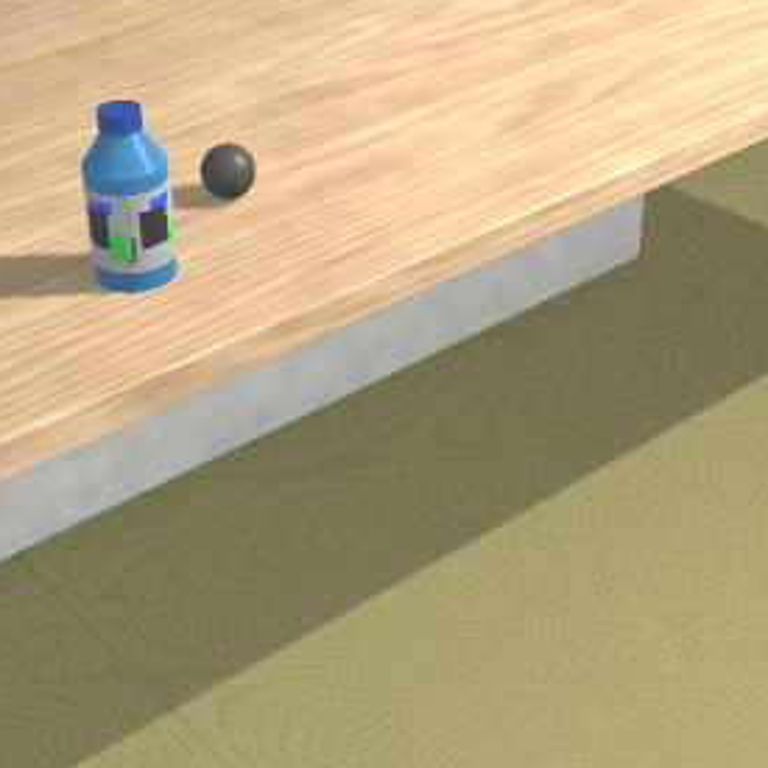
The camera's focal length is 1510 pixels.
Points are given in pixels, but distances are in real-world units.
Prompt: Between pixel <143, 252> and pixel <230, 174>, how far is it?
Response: approx. 13.4 cm

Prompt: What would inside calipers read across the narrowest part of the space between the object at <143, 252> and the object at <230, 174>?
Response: approx. 8.0 cm

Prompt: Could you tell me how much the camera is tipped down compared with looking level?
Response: approx. 33°

